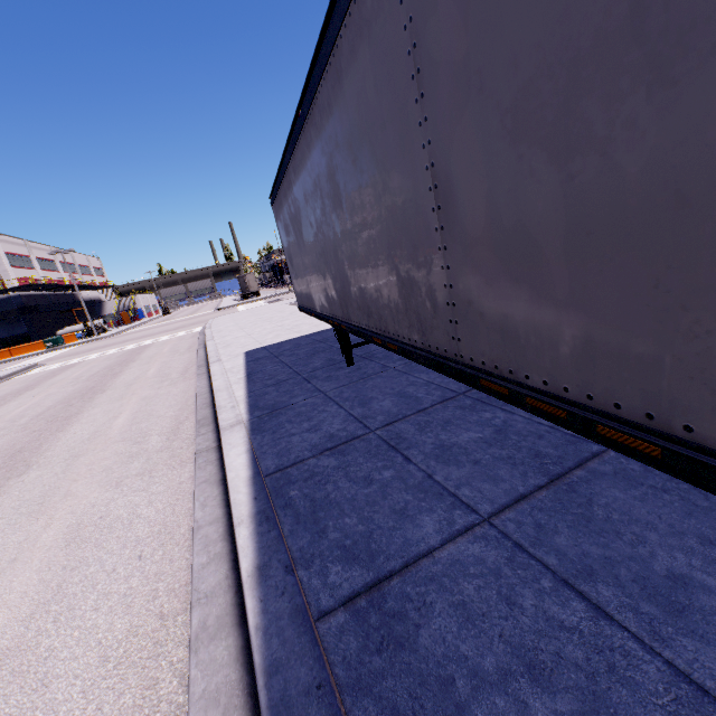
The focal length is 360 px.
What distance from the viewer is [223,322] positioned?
2183 centimetres

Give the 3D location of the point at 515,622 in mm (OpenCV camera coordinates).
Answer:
(770, 1296, 1754)

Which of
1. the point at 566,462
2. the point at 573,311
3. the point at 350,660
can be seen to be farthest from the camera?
the point at 566,462

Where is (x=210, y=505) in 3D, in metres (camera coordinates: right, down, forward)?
(-1.50, 1.50, 3.66)

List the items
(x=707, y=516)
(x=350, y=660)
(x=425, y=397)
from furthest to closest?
(x=425, y=397) > (x=707, y=516) > (x=350, y=660)

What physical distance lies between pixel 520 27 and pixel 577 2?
0.25m

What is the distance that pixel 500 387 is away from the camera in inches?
81.0

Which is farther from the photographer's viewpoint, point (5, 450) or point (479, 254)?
point (5, 450)

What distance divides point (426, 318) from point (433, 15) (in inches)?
67.0

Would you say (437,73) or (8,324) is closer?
(437,73)

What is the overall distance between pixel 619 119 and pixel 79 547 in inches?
201

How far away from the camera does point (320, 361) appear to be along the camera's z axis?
747cm

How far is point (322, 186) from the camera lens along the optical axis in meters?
4.32

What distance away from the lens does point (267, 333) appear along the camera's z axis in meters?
13.1

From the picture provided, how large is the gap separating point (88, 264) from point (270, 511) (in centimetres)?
9177

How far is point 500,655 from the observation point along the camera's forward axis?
1635 millimetres

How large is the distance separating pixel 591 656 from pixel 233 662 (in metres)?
1.87

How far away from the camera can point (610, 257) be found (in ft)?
4.18

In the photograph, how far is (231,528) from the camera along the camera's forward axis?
323 cm

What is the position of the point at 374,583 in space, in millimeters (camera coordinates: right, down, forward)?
(97, 1347, 2139)

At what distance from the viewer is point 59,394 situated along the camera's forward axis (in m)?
12.2

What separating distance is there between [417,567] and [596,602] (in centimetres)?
91

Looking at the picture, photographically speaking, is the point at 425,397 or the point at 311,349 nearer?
the point at 425,397
